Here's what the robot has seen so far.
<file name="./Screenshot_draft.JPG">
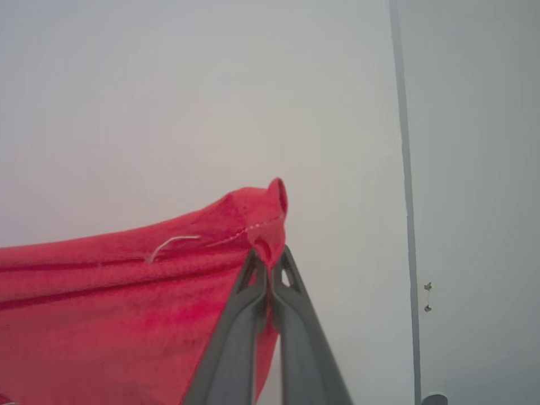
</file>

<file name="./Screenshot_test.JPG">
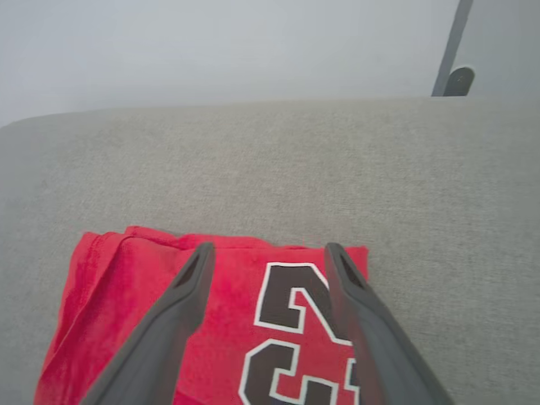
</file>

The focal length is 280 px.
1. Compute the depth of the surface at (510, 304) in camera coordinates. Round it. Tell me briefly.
Maybe 18 cm.
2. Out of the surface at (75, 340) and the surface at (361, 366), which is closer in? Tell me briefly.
The surface at (361, 366) sits closer.
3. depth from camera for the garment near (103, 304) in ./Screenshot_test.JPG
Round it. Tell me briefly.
The camera is 18 cm from the garment near (103, 304) in ./Screenshot_test.JPG.
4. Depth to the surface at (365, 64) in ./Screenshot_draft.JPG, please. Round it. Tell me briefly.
Roughly 41 cm from the viewpoint.
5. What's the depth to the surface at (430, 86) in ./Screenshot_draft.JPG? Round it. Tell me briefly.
About 41 cm from the camera.
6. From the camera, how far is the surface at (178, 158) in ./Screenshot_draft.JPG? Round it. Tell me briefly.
That's 42 cm.
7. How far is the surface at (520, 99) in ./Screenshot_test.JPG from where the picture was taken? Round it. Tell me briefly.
It's 31 cm away.
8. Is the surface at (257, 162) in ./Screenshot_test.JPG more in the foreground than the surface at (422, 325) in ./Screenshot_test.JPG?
no
